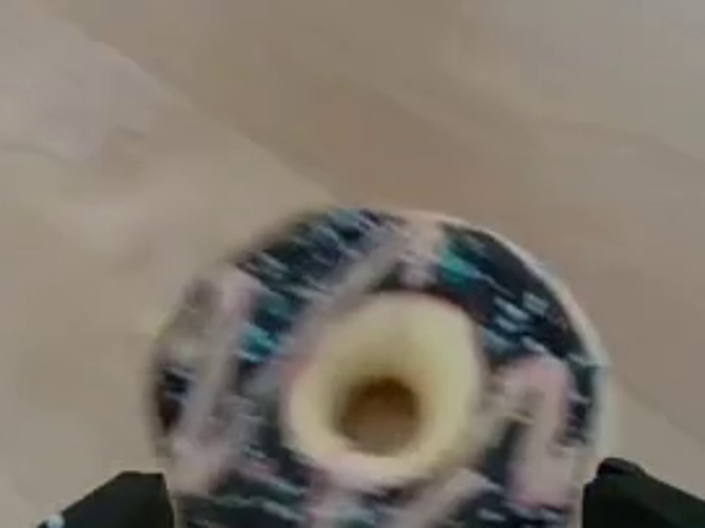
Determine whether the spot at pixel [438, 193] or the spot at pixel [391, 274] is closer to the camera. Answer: The spot at pixel [391, 274].
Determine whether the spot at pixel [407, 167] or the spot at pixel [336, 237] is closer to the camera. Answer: The spot at pixel [336, 237].
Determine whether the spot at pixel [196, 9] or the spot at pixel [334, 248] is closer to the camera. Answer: The spot at pixel [334, 248].
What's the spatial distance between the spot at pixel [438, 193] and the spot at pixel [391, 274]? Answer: 5.1 centimetres.
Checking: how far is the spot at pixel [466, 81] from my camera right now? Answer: 21.5 centimetres.
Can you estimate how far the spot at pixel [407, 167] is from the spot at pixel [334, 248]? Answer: 5.3 centimetres.
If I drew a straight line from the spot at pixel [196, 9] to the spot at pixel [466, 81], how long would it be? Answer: 7.5 centimetres.
